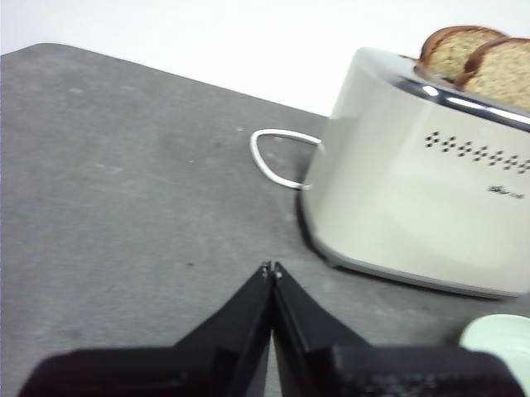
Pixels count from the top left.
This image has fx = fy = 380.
Within the frame, could more equal-width items be lined up side by side to the left of the toaster at pixel <415, 189> than to its right? yes
Which side edge, right or left, would the bread at pixel <448, 47> leave the frame through if it took the longest horizontal path out? left
Hit the bread at pixel <448, 47> from its right side, as seen in the image: would it move toward the picture's middle? yes
